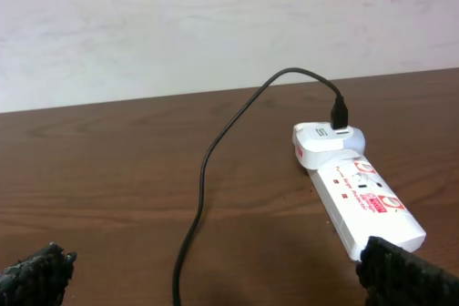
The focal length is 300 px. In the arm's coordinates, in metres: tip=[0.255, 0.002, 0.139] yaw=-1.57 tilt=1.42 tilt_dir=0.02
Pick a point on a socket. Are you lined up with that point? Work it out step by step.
Socket: pixel (362, 197)
Where the gripper would land if lowered vertically: below the picture
Error right in the picture ≈ 0.137 m
Error up in the picture ≈ 0.160 m
Picture right, in the arm's axes = (cos(yaw), sin(yaw)) = (cos(-1.57), sin(-1.57)) = (0.001, -1.000)
Picture up, in the arm's axes = (-sin(yaw), cos(yaw)) = (1.000, 0.001)
Move = error right × picture right + error up × picture up = 0.137 × (0.001, -1.000) + 0.160 × (1.000, 0.001) = (0.160, -0.137) m
Target = tip + move = (0.255, 0.002) + (0.160, -0.137) = (0.415, -0.135) m
Distance to move = √(0.160² + (-0.137)²) = 0.211 m
Lined up (within 0.02 m)? 0.211 ≥ 0.02, so no
